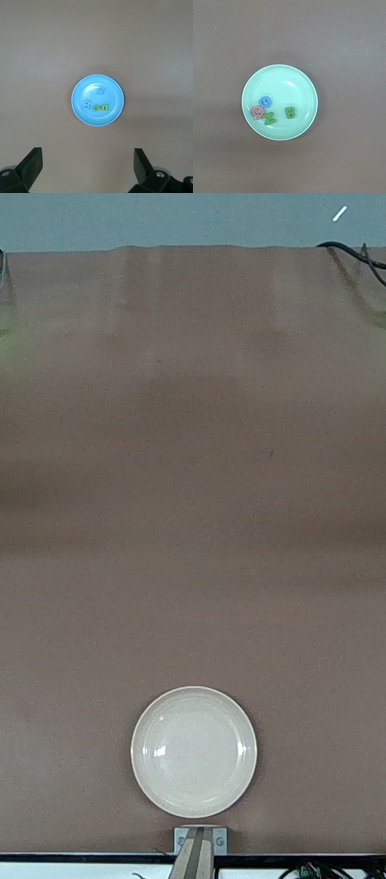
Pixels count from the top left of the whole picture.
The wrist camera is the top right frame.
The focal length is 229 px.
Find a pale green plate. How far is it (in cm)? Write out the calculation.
Pixel: (288, 85)
Edges: (241, 102), (318, 102)
Size in the image = 318 - 241 = 77 px
Real size ≈ 20.0 cm
Depth = focal length × real size / size in the image = 229 × 20.0 / 77 = 59.5 cm
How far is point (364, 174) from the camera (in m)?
0.639
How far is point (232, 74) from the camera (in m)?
0.610
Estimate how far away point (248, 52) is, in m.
0.599
